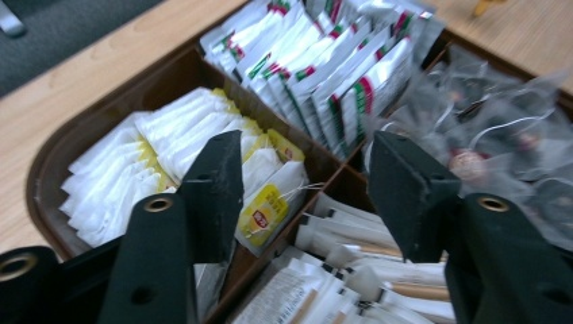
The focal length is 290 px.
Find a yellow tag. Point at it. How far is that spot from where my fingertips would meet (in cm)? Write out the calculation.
Where the fingertips would meet: pixel (299, 149), depth ≈ 10.8 cm
Yellow tag: pixel (261, 216), depth ≈ 16.9 cm
Ahead = object depth − fingertip depth = 16.9 − 10.8 = 6.1 cm
Right of the fingertips ≈ -1.9 cm
Down from the fingertips ≈ 3.6 cm
Total distance = √(ahead² + right² + down²) = √(6.1² + (-1.9)² + 3.6²) = 7.3 cm
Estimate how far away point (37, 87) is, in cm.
24.6
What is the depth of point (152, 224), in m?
0.067
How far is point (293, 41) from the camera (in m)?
0.206
